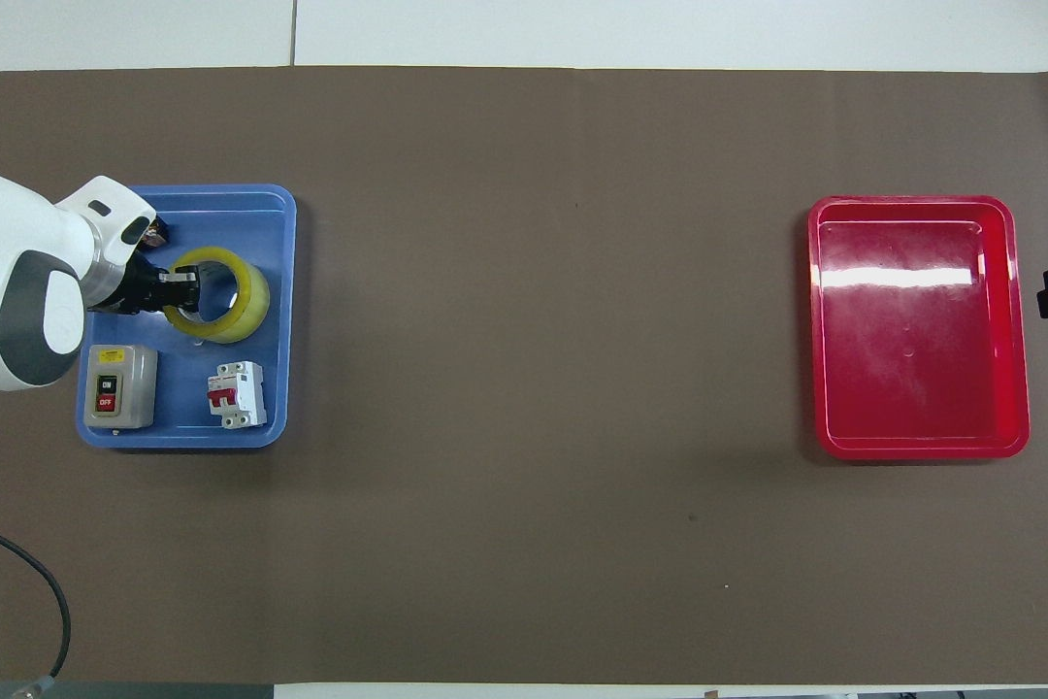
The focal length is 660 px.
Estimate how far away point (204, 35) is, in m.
0.913
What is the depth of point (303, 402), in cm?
84.4
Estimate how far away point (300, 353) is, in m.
0.845
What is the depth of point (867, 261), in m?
0.865
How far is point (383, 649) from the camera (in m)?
0.816
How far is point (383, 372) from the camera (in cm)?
85.4
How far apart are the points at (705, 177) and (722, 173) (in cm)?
2.4
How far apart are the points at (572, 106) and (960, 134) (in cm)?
51.9
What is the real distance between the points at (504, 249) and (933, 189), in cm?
57.2
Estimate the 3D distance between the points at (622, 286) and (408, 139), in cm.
34.8
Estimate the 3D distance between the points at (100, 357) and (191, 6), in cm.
49.8
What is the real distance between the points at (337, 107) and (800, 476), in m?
0.776
